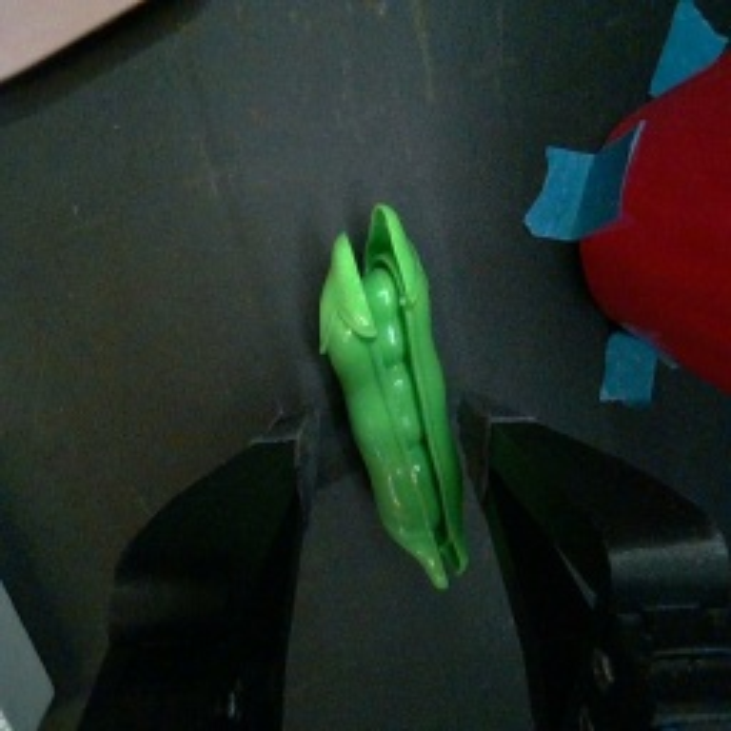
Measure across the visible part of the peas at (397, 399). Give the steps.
True size ≈ 3.2 cm
Edge pixels: (346, 409), (444, 391)
Size in the image = √((444 − 346)² + (409 − 391)²) = 100 px
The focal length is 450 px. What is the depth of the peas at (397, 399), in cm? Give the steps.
Distance from the camera = focal length × true size / size in the image = 450 × 3.2 / 100 = 14.4 cm
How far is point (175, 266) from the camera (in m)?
0.145
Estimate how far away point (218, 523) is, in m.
0.080
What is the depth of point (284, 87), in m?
0.145
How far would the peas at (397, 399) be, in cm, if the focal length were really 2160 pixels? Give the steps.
Distance from the camera = focal length × true size / size in the image = 2160 × 3.2 / 100 = 69.1 cm
